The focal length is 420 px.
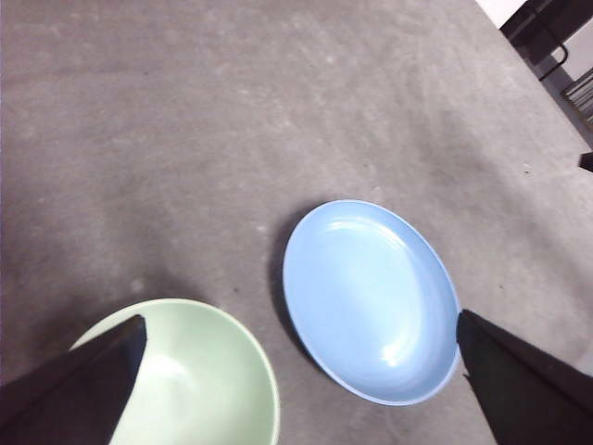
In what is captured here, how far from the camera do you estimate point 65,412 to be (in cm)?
8.7

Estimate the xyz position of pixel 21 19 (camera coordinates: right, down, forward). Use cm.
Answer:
(-26.6, -19.2, 39.5)

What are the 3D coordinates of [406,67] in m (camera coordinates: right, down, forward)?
(0.164, -0.249, 0.676)

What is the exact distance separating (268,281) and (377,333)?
11.8cm

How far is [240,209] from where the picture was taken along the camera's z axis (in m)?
0.41

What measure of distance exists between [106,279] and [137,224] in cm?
5.3

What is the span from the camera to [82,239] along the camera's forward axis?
32.6 centimetres

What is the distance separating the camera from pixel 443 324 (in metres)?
0.43

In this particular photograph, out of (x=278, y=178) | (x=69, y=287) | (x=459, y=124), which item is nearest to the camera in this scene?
(x=69, y=287)

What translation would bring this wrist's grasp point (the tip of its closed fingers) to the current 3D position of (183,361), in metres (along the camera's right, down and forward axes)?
(-0.090, 0.074, 0.193)

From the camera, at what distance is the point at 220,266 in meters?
0.37

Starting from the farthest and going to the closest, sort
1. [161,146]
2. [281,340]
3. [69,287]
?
1. [161,146]
2. [281,340]
3. [69,287]

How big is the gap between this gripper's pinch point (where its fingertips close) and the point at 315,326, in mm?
260

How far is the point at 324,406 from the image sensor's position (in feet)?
1.16

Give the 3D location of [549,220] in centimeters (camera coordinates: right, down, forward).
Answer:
(38.2, -0.4, 65.6)

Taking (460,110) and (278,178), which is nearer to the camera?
(278,178)

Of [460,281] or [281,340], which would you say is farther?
[460,281]

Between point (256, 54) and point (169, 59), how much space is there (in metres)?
0.12

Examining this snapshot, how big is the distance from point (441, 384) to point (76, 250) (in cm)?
32.6

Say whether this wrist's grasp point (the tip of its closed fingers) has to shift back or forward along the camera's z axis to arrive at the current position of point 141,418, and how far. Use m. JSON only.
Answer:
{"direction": "forward", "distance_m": 0.165}

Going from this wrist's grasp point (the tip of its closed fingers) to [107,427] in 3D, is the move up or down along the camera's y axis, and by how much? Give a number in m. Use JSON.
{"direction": "down", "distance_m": 0.020}

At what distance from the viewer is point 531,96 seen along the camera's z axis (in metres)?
0.85

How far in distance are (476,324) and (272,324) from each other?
274 millimetres

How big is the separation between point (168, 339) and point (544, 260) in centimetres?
52.7

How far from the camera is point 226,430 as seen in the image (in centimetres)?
29.9

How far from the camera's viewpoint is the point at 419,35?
2.458ft

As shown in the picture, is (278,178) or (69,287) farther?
(278,178)
